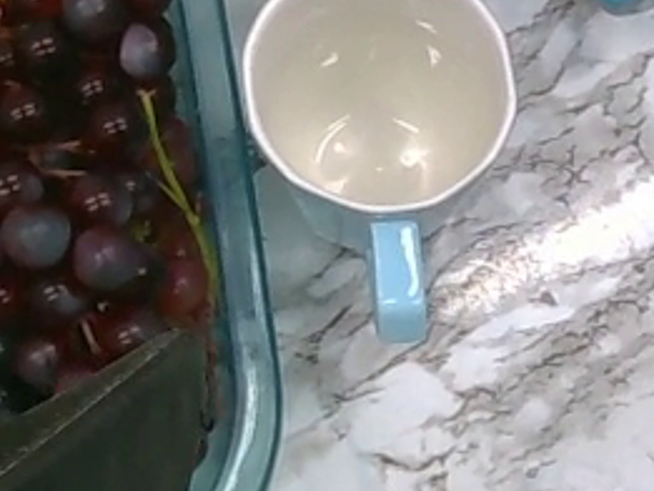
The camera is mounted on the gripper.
**Question:** Estimate depth: the surface at <444, 256>. Round it.
**Answer:** 40 centimetres

**Question:** The surface at <502, 477> — depth? Round it.
**Answer:** 38 centimetres

**Question:** The surface at <146, 389> to the surface at <16, 377>, how far? Round it.
**Answer:** 22 centimetres

**Question:** How much distance separates the camera from the surface at <402, 58>? Round it.
**Answer:** 32 centimetres

**Question:** Say how far the surface at <402, 58> is from the surface at <444, 256>. Round it.
**Answer:** 11 centimetres

**Question:** Between the surface at <16, 377> and the surface at <146, 389>, which is at greater depth?
**Answer:** the surface at <16, 377>

**Question:** Estimate the distance between the camera and the surface at <316, 359>. Round it.
**Answer:** 39 centimetres

